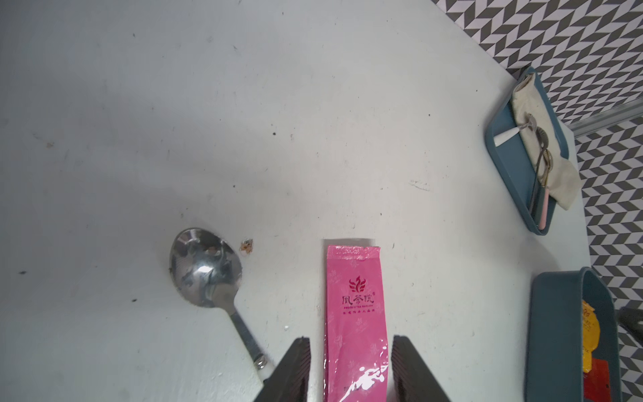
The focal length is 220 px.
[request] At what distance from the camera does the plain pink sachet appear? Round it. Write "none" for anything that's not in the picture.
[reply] 0.20m.
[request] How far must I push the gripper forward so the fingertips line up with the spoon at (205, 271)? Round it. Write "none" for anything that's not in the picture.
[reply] 0.05m.
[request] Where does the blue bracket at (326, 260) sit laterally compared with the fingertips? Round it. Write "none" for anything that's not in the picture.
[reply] none
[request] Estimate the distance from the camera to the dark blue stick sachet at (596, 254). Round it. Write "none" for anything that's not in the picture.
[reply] none
